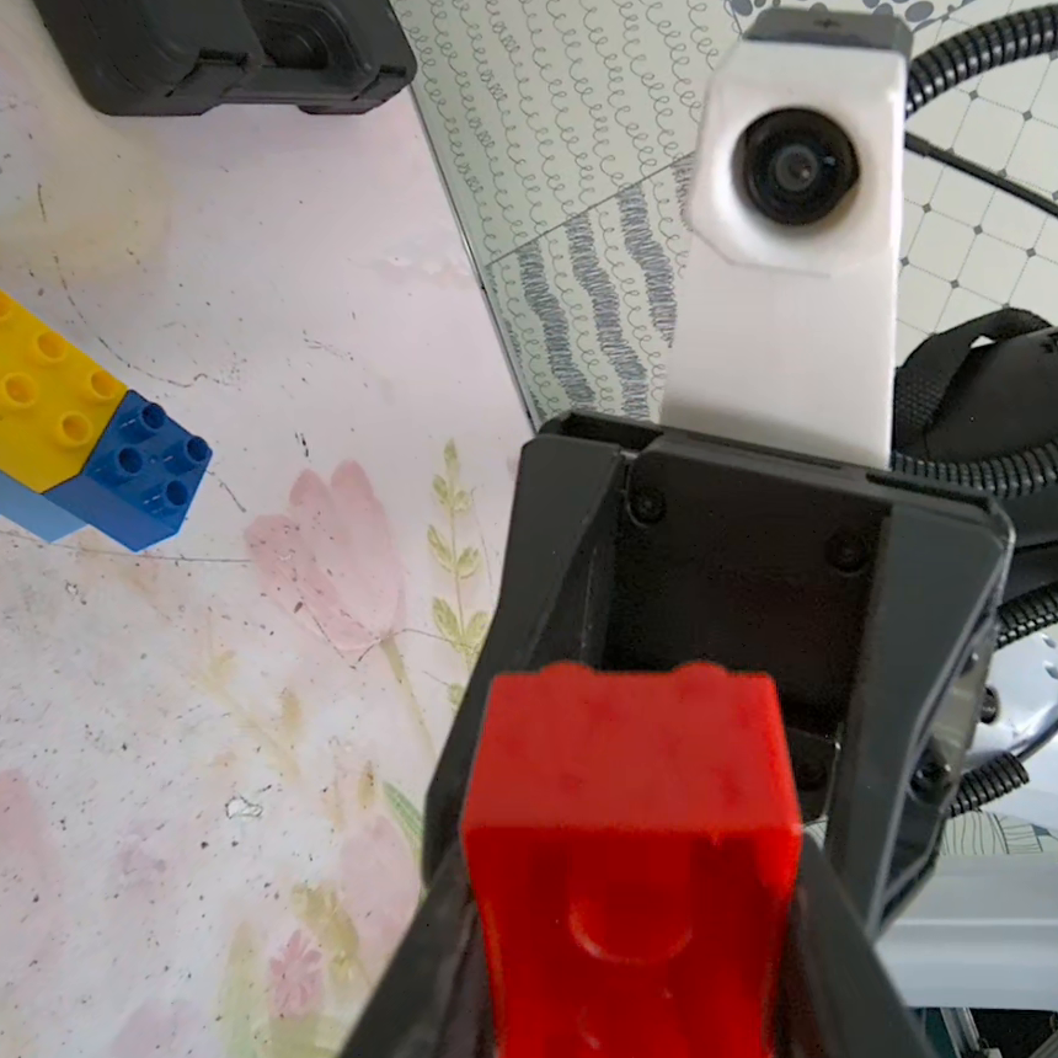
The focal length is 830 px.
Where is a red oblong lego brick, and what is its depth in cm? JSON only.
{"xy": [628, 823], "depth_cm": 7.5}
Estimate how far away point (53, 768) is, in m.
0.305
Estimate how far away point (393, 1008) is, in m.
0.069
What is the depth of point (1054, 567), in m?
0.243
